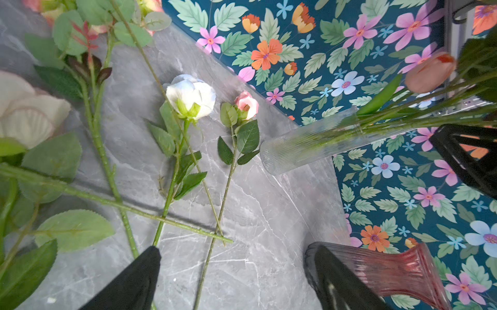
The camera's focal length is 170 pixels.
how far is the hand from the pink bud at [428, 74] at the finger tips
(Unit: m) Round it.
0.27 metres
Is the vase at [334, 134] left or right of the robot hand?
Right
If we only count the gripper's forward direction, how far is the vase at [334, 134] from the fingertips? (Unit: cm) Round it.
24 centimetres
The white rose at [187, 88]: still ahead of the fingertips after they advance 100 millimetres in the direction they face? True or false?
True
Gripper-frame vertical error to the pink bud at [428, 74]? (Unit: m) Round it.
0.08 metres up
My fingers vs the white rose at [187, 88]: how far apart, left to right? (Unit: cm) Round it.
8 centimetres left
